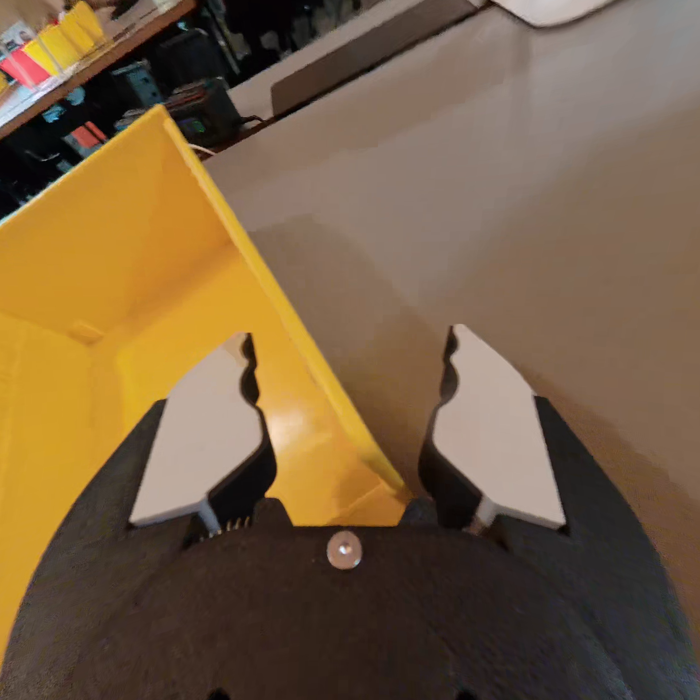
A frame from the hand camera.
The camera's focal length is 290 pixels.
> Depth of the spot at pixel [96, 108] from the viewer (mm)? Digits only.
1328
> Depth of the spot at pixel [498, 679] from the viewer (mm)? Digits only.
38
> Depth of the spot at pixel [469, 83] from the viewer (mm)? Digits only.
270
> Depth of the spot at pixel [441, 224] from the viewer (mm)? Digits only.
211
